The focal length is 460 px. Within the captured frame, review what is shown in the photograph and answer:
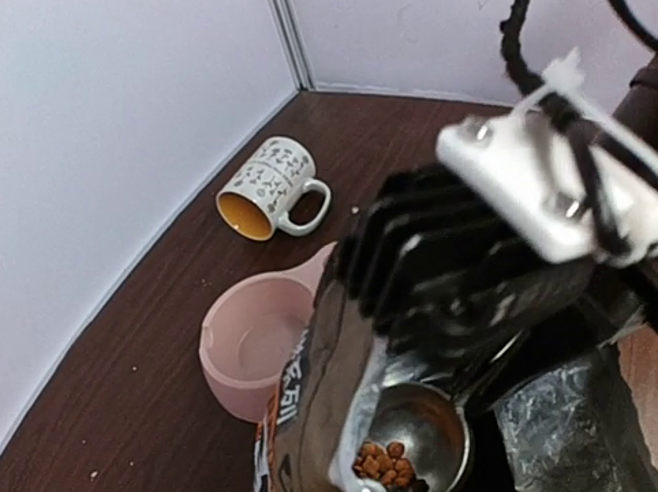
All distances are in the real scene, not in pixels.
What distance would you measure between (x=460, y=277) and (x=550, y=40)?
0.720 m

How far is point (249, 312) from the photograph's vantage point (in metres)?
0.498

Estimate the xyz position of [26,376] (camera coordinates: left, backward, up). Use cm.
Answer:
(43.0, -53.6, -17.4)

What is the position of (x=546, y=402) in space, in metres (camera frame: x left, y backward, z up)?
(-0.091, -0.169, -0.066)

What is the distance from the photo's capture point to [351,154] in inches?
27.29

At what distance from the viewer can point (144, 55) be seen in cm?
62.0

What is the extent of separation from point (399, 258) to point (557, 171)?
36mm

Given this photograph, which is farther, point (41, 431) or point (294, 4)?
point (294, 4)

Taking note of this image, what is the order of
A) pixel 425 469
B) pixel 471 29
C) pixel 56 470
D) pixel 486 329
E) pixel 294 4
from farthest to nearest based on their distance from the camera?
pixel 294 4, pixel 471 29, pixel 56 470, pixel 425 469, pixel 486 329

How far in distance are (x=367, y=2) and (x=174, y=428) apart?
73.4cm

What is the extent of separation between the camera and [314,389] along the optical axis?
0.116 metres

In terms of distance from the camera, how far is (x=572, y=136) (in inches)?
3.22

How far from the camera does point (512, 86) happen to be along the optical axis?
0.717 meters

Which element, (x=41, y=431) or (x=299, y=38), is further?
(x=299, y=38)

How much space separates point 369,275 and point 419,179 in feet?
0.067

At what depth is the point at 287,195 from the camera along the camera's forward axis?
0.578 metres

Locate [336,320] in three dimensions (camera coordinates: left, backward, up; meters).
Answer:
(-0.002, -0.122, -0.020)

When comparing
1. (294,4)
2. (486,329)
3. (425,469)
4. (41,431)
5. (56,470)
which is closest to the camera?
(486,329)

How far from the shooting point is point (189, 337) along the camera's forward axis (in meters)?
0.526

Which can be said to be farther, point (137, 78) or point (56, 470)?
point (137, 78)

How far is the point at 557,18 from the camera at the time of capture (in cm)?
58.8

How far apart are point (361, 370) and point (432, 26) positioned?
76.3 cm

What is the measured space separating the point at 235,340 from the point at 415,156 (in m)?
0.365
